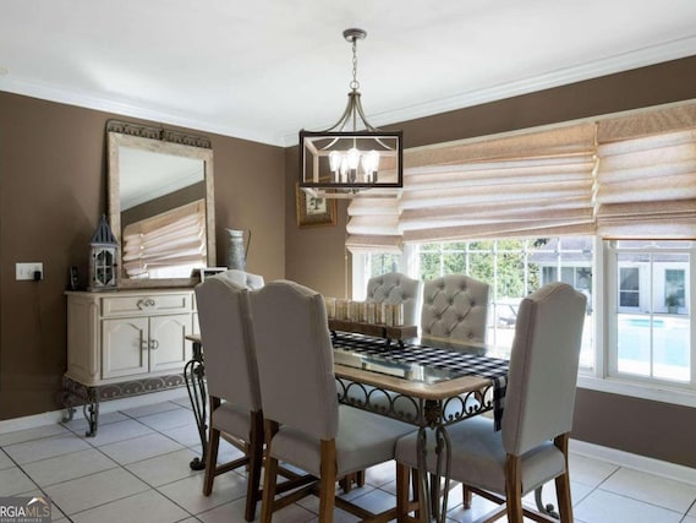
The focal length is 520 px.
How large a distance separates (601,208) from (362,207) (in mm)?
1964

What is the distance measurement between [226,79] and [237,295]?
1845 mm

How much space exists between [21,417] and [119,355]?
0.79m

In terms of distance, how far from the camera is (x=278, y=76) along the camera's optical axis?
3.50 meters

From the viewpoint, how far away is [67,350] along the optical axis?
387cm

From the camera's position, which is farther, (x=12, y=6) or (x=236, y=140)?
(x=236, y=140)

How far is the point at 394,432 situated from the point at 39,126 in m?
3.33

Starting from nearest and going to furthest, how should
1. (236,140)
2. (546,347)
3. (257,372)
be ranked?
(546,347) < (257,372) < (236,140)

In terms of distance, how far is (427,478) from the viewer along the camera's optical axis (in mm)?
2045

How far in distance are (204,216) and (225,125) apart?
2.82ft

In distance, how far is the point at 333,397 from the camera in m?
1.98

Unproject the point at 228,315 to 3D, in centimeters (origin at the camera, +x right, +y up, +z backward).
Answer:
(-56, -25, -243)

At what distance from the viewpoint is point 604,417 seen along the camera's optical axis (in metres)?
3.13

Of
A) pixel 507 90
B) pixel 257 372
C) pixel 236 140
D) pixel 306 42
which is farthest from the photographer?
pixel 236 140

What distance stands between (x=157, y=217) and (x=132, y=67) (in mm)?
1309

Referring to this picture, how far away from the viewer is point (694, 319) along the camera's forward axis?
2.83 meters

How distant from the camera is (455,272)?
403 cm

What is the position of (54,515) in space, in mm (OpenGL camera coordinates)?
(-1374, -1187, -2475)

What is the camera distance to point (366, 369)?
2143 millimetres

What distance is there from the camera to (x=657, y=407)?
291cm

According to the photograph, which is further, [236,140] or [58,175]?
[236,140]

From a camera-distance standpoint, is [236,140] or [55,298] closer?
[55,298]

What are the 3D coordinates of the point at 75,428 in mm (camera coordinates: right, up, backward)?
(-1927, -1177, -3732)
